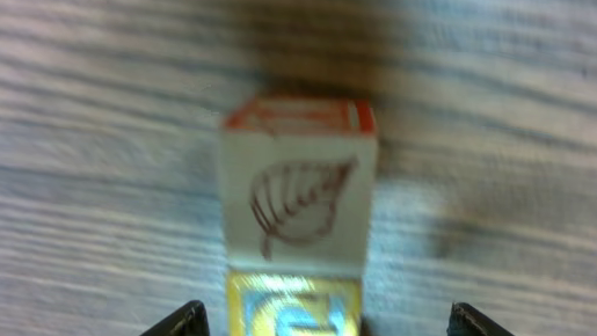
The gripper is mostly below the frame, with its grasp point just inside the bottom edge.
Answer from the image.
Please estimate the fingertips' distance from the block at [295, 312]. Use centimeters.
The block at [295, 312] sits 1.6 centimeters from the gripper's fingertips.

